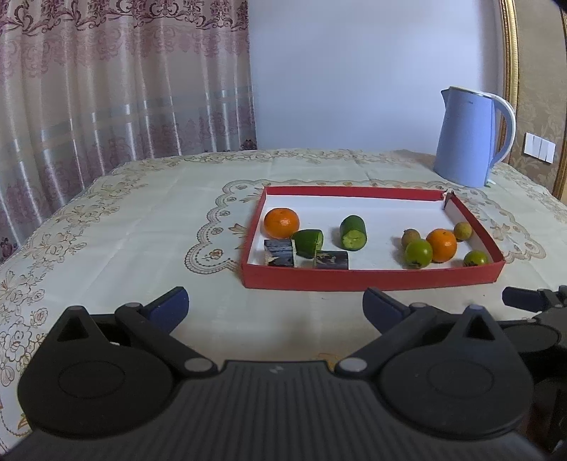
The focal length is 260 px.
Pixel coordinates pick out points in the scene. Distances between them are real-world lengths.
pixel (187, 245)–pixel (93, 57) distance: 32 inches
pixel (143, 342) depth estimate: 3 inches
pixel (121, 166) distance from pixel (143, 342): 31 inches
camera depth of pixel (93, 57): 23 inches
